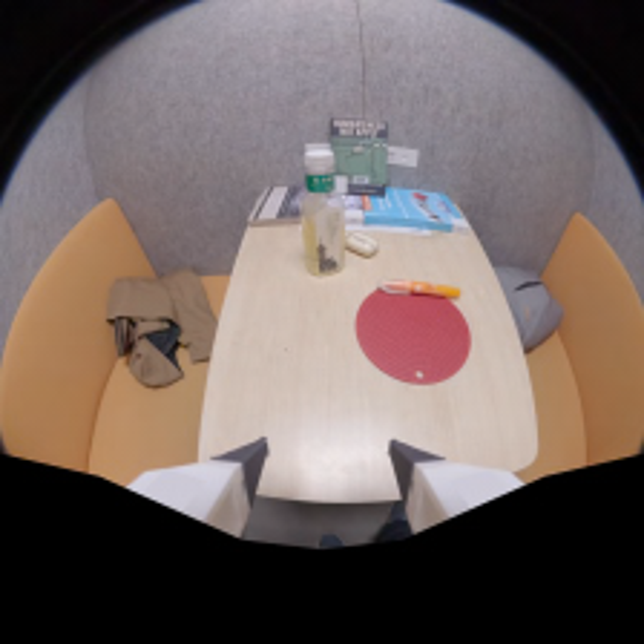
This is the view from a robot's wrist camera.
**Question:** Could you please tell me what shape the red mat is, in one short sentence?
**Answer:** The red mat is round.

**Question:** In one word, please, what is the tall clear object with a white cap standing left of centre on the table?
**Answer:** Bottle

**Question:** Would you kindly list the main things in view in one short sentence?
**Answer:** I can see a table with a bottle, books, a red mat, an orange pen-like item and a small white object, plus benches with a brown garment and a grey item.

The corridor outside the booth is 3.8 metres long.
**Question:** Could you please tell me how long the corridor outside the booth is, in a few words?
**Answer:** 3.8 metres

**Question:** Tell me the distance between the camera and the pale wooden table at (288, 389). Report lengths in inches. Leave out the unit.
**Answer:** 11.4

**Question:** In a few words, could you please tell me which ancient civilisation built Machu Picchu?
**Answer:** The Inca civilisation

